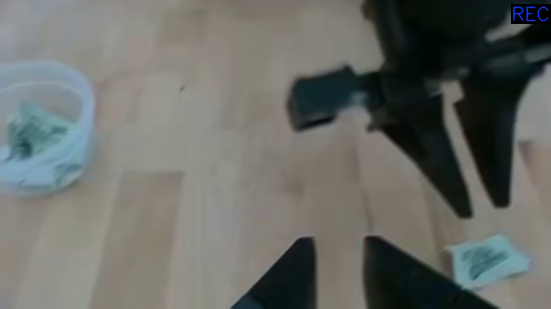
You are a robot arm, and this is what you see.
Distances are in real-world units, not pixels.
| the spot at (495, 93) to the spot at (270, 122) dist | 188 millimeters |
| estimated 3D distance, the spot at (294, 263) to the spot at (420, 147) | 171 millimeters |
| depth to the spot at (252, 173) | 338 millimeters |
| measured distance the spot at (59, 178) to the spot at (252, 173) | 140 millimeters |
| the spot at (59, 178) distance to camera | 315 millimeters |
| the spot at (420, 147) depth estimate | 238 millimeters |
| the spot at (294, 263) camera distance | 88 millimeters |
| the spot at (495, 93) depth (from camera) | 230 millimeters |
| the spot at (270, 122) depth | 371 millimeters |
